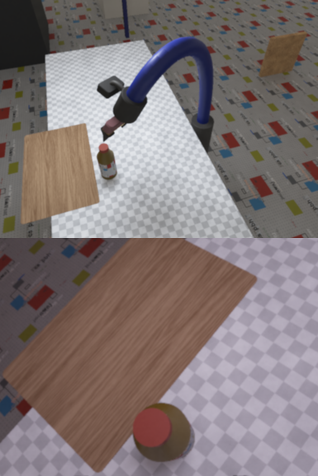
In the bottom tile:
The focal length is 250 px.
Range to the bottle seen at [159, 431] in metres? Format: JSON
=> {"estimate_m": 0.191}
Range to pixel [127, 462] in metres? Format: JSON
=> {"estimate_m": 0.320}
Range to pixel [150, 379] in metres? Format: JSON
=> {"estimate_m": 0.355}
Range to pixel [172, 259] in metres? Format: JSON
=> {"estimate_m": 0.425}
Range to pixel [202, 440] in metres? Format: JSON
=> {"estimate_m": 0.313}
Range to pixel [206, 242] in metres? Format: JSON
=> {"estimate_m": 0.426}
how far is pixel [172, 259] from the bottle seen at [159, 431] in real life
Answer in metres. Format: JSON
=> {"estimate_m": 0.322}
